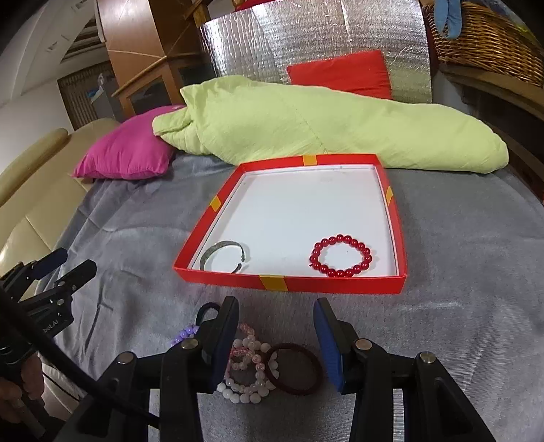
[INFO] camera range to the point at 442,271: 19.0 centimeters
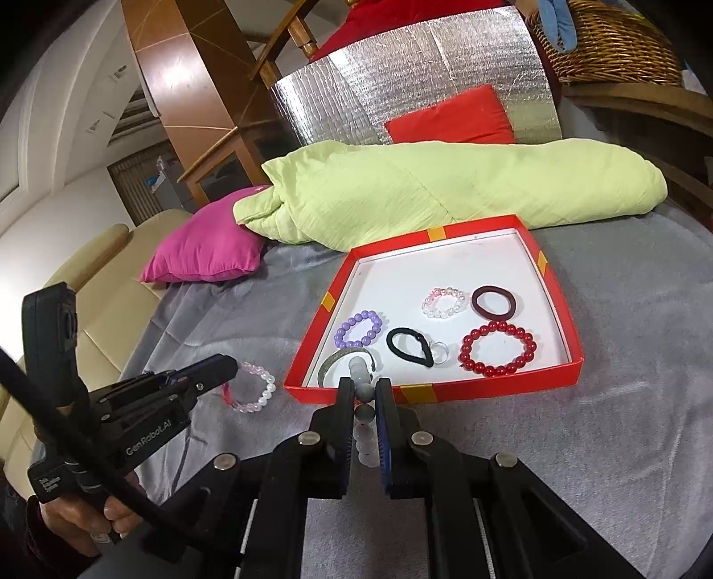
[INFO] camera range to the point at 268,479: 5.6 centimeters
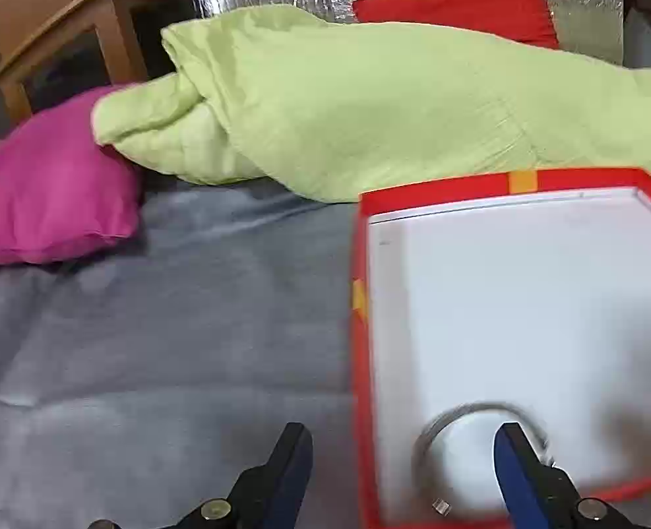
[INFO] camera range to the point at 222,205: 45.9 centimeters
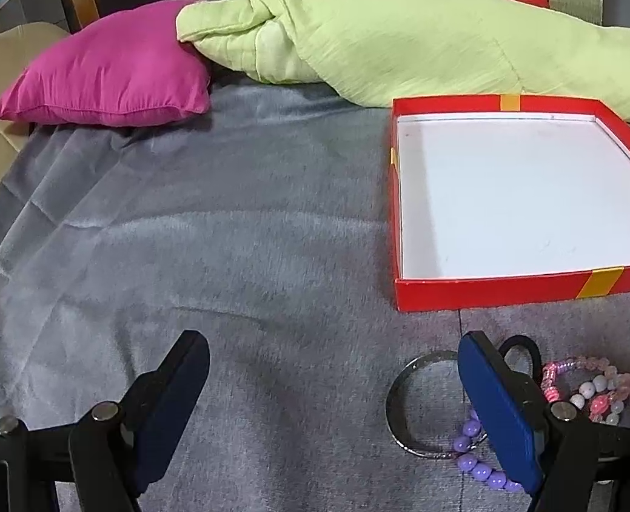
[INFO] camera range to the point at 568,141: 31.6 centimeters
